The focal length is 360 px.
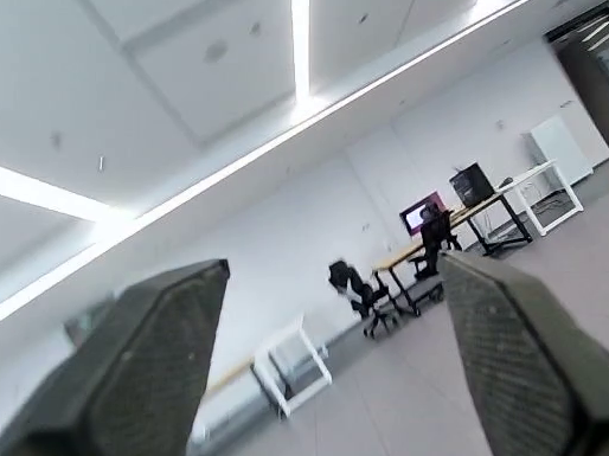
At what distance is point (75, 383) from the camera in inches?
2.04

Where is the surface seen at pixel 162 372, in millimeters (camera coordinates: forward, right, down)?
(65, -26, 27)

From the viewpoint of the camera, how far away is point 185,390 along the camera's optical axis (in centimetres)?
7.2

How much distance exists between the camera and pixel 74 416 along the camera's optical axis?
47 mm

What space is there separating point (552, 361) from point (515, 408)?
1.4 cm

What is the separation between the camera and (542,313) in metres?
0.059

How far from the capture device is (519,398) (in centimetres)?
5.9

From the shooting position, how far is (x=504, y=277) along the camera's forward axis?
6.8 centimetres

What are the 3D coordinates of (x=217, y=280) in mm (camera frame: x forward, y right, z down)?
(90, -22, 13)

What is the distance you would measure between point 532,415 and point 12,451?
0.074 metres

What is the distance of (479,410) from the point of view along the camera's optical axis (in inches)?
2.97

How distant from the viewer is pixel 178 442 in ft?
0.225

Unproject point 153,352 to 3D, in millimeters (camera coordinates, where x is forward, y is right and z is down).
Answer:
(63, -27, 22)

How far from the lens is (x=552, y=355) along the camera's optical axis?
0.052 m
